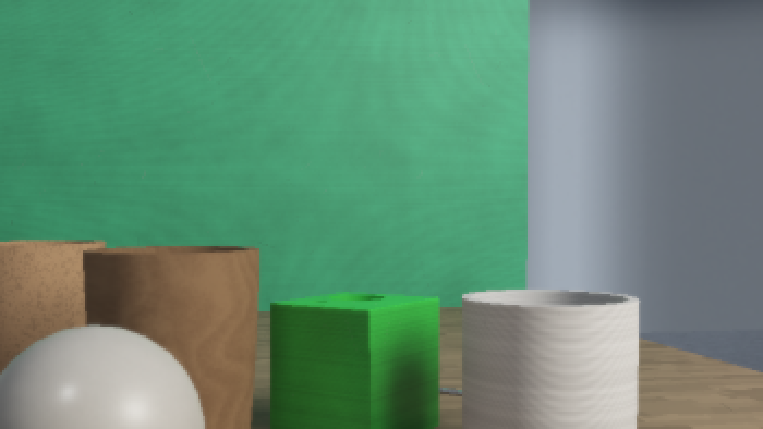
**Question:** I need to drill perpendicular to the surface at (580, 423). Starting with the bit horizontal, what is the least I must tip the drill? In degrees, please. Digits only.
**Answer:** 1

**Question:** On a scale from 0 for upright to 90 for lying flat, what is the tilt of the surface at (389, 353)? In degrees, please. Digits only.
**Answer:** 0

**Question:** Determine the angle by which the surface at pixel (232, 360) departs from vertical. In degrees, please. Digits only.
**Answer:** 4

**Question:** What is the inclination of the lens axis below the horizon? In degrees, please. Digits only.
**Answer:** 0

